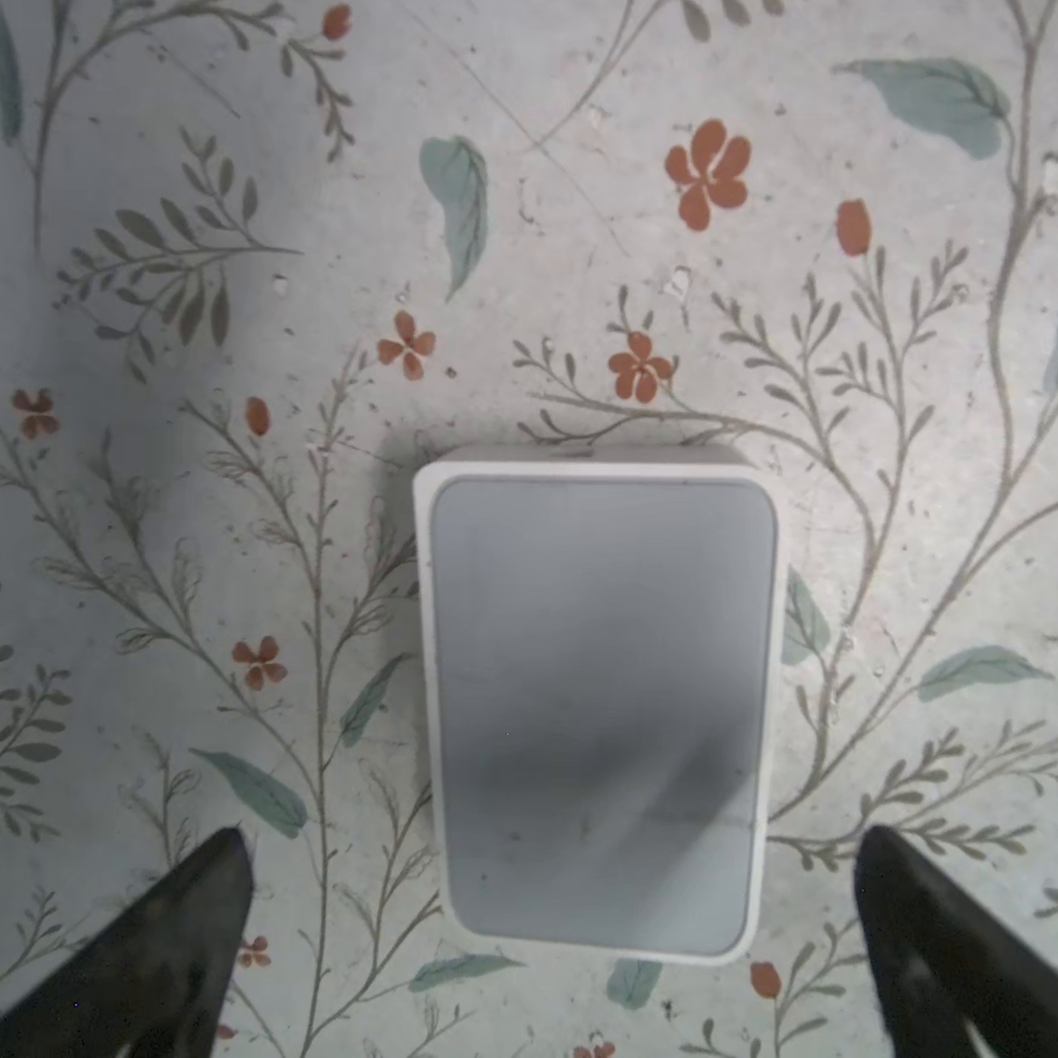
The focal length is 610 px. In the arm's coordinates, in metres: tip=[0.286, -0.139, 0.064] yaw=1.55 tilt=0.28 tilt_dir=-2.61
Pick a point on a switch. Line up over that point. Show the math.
Switch: pixel (598, 716)
Spot straight below the gripper: (567, 746)
Gap right in the picture ≈ 0.006 m
Gap up in the picture ≈ 0.007 m
Picture right, in the arm's axes = (cos(yaw), sin(yaw)) = (cos(1.55), sin(1.55)) = (0.021, 1.000)
Picture up, in the arm's axes = (-sin(yaw), cos(yaw)) = (-1.000, 0.021)
Move = gap right × picture right + gap up × picture up = 0.006 × (0.021, 1.000) + 0.007 × (-1.000, 0.021) = (-0.007, 0.006) m
Target = tip + move = (0.286, -0.139) + (-0.007, 0.006) = (0.279, -0.133) m
Length of the move = √((-0.007)² + 0.006²) = 0.009 m
Already lined up (within 0.02 m)? 0.009 < 0.02, so yes
